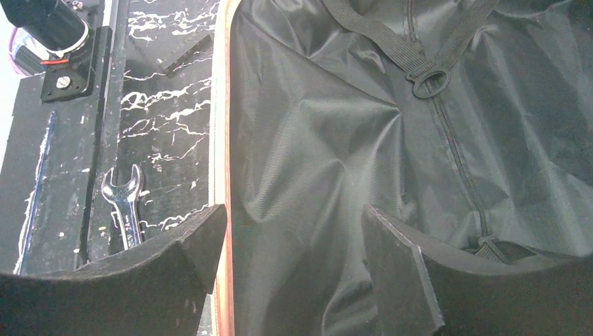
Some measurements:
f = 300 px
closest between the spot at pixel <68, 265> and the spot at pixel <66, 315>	The spot at pixel <66, 315>
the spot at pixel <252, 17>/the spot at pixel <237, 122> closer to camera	The spot at pixel <237, 122>
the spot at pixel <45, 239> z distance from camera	0.334 m
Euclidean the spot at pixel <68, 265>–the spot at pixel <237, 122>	0.253 m
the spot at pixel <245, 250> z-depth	0.206 m
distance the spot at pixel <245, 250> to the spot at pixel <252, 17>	0.222 m
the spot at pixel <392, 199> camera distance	0.260 m
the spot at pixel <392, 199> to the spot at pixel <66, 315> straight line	0.242 m
